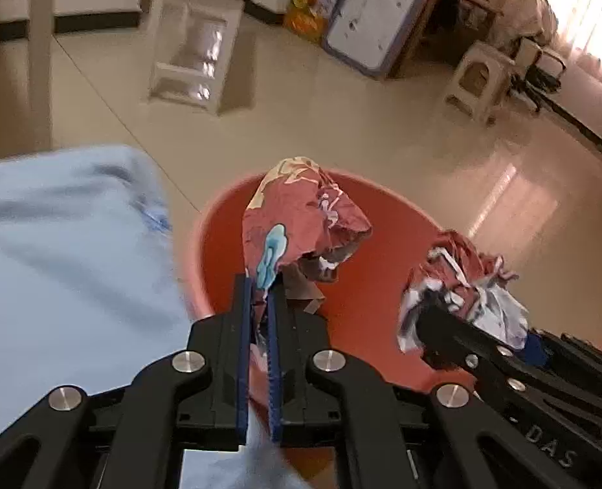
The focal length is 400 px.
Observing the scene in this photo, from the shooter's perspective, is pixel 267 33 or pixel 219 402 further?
pixel 267 33

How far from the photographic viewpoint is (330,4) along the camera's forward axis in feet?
7.217

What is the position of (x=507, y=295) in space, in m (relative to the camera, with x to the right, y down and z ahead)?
(0.104, 0.029, 0.181)

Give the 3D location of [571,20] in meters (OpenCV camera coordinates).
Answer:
(3.292, -2.390, 3.306)

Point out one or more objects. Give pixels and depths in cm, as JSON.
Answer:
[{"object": "crumpled red printed wrapper", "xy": [308, 215], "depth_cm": 13.1}, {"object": "white stool", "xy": [191, 40], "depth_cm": 177.7}, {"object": "pink bin", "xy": [211, 221], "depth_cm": 25.5}]

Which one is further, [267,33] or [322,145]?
[267,33]

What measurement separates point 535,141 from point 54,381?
329.7 cm

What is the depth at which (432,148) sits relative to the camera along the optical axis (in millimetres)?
1812

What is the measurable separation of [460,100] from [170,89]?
6.154 feet

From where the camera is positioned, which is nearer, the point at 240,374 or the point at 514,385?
the point at 240,374

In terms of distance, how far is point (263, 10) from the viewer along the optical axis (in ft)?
7.851

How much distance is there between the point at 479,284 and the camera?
0.188 metres

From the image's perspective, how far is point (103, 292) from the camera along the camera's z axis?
0.218m

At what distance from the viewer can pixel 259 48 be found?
2.004 meters

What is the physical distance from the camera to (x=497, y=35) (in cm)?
337.9

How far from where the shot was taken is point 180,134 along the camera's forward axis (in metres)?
1.215

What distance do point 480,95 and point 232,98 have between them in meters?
1.683

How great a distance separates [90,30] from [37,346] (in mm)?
1950
